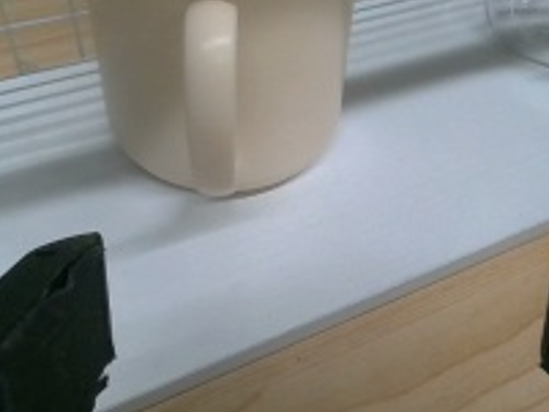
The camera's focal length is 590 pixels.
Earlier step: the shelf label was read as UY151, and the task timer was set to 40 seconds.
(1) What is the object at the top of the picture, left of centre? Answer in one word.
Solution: Mug
(2) distance from camera to the cream mug seen at (219, 36)?
Solution: Approximately 133 mm.
(3) Would point (525, 99) be more than 600 mm from the camera in this shot?
Solution: No.
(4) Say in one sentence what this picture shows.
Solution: A close view of a cream mug on a white surface, with dark gripper fingers at the edges of the frame.
(5) Tell me how far it is between point (528, 345) and the cream mug seen at (219, 36).
Solution: Approximately 139 mm.
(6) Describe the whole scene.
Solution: A cream mug stands on a white surface with its handle facing the camera, and its top is out of frame. Pale wood shows at the lower right, a wire grid is at the upper left, and part of a clear object is at the upper right. Dark gripper fingers show at the left and right edges.
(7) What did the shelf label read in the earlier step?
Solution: It read UY151.
(8) What's the distance to point (206, 298) from the camera position?
Solution: Approximately 178 mm.
